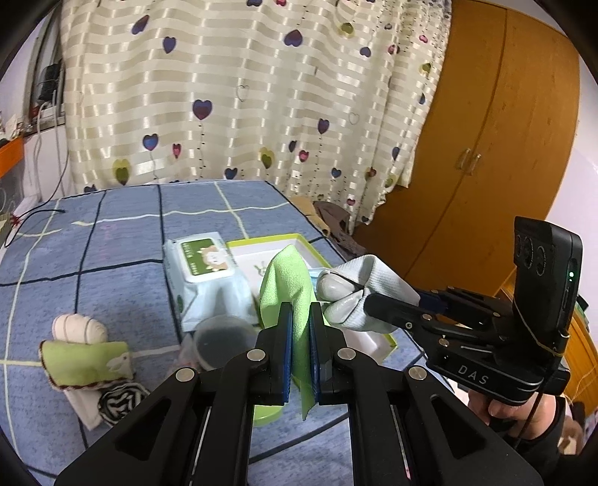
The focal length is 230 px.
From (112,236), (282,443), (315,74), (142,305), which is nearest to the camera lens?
(282,443)

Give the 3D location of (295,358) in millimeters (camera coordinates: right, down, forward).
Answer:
(-1, 54, 106)

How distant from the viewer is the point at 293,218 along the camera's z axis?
55.2 cm

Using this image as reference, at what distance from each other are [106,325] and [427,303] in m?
0.371

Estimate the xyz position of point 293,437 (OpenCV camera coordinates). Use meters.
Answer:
(-0.004, 0.207, 0.193)

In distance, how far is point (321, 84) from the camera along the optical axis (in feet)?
2.125

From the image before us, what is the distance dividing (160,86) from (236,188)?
1.234ft

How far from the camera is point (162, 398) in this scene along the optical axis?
0.170 feet

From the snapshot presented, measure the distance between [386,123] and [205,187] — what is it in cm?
76.1

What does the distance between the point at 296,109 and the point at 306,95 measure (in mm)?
66

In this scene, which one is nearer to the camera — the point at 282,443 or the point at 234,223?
the point at 282,443

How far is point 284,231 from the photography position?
504 mm

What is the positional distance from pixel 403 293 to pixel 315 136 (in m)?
0.811

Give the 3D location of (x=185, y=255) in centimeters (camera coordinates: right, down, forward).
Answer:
(-14.8, 0.6, 28.0)

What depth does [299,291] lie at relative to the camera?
0.120 meters

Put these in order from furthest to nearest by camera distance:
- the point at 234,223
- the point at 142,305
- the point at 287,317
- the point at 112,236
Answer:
the point at 234,223 → the point at 112,236 → the point at 142,305 → the point at 287,317

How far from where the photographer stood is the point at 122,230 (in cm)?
35.7

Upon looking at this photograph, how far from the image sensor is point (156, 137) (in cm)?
46.3

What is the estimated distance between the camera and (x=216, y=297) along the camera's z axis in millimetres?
253

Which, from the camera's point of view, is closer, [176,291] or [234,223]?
[176,291]

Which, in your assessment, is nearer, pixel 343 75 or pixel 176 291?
pixel 176 291

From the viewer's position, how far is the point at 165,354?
0.226 meters
